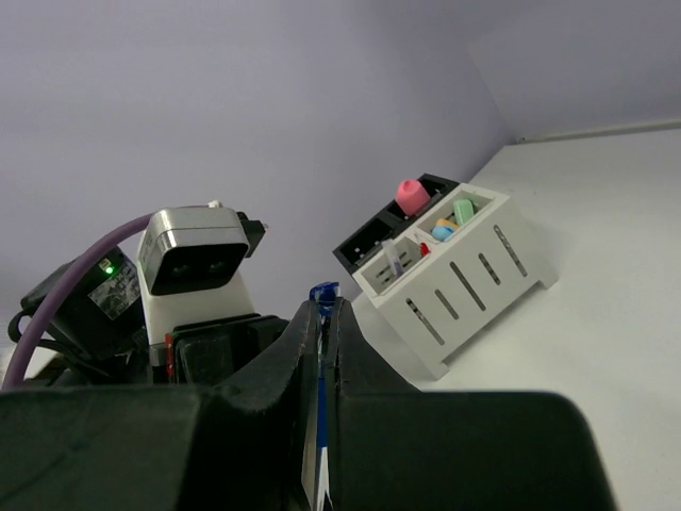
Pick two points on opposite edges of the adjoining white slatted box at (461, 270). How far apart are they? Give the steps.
Physical span ≈ 18.4 cm
Opposite edges: (393, 327), (524, 219)
Apparent span = √((524 − 393)² + (327 − 219)²) = 170 px
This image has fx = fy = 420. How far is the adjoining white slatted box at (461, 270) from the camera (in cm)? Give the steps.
Depth = focal length × physical span / apparent span = 420 × 18.4 / 170 = 45.5 cm
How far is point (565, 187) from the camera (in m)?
0.615
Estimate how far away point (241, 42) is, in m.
0.640
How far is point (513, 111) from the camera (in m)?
0.826
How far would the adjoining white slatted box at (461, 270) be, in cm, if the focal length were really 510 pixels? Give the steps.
Depth = focal length × physical span / apparent span = 510 × 18.4 / 170 = 55.2 cm
